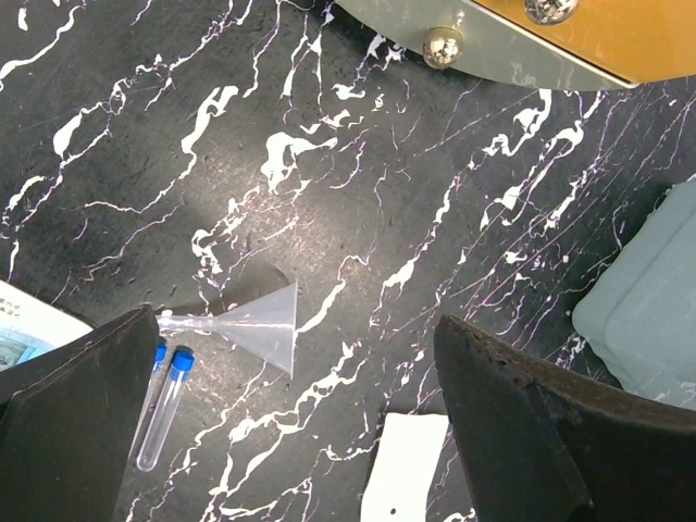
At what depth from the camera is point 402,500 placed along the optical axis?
0.391m

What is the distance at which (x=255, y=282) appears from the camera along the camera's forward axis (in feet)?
1.036

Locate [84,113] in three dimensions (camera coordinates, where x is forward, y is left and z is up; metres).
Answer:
(0.260, 0.154, 0.086)

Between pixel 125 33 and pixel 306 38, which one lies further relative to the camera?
pixel 306 38

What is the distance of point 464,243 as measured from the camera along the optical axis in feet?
1.229

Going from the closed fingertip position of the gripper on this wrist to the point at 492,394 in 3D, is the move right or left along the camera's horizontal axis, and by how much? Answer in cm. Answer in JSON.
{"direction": "right", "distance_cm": 5.0}

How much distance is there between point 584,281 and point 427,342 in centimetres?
15.8

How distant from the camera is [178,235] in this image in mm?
292

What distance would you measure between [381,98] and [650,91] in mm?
251

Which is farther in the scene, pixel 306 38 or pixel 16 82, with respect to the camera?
pixel 306 38

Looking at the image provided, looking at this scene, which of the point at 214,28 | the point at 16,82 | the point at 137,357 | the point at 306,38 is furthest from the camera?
the point at 306,38

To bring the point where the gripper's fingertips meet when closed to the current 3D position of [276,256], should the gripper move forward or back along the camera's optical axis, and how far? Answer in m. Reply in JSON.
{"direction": "forward", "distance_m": 0.170}

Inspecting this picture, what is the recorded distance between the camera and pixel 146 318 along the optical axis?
0.451ft

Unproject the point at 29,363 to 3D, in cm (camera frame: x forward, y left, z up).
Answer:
(9.3, 6.8, -2.2)

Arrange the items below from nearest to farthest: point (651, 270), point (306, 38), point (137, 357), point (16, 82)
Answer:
point (137, 357) < point (16, 82) < point (306, 38) < point (651, 270)

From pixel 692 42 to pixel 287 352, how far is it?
27.7cm

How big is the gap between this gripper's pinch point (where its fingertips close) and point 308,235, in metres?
0.181

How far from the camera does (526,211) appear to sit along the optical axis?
1.286 ft

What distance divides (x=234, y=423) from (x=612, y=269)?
337 millimetres

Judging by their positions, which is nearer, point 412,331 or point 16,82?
point 16,82

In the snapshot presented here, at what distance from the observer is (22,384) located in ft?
0.265

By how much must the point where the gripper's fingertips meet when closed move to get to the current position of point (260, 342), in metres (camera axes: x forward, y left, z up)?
(0.163, 0.041, -0.035)

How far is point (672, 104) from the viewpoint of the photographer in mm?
433

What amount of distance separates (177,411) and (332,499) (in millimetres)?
146

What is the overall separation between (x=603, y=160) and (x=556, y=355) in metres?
0.170

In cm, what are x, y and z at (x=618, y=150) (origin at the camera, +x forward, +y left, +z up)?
(41.9, -22.6, 9.3)

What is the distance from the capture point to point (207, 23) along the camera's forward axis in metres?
0.279
